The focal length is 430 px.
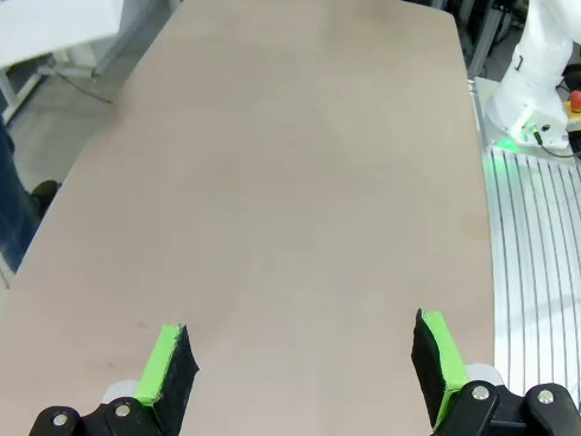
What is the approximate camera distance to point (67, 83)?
2074 mm

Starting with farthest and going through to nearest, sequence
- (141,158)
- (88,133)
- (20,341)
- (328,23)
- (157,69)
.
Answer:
(88,133), (328,23), (157,69), (141,158), (20,341)

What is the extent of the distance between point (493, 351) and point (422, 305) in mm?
108

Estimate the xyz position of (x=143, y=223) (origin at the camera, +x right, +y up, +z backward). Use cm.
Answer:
(-18.9, -0.8, -53.2)

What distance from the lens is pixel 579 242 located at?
2.342 ft

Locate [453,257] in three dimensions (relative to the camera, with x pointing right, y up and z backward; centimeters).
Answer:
(21.2, -5.2, -53.3)

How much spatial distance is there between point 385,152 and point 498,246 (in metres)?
0.284

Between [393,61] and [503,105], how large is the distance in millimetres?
288

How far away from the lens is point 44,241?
0.506 meters

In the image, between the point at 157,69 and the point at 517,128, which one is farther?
the point at 517,128

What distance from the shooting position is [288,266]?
20.19 inches

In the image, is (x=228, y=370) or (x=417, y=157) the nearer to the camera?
(x=228, y=370)

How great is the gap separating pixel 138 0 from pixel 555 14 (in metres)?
2.382

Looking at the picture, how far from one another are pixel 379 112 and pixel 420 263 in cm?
26.8

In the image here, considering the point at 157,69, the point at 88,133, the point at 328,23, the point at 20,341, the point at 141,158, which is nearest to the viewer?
the point at 20,341

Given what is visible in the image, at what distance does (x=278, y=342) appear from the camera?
1.511ft

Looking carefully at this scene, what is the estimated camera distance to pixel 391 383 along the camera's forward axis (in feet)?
1.450

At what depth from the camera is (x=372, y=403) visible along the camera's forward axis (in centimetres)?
42.9

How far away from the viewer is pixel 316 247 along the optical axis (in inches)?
20.82

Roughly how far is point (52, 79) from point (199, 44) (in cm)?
184.6

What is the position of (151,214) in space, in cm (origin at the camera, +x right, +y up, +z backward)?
(-18.0, 0.4, -54.0)

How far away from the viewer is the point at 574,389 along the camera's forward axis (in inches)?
22.02

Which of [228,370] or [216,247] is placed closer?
[228,370]
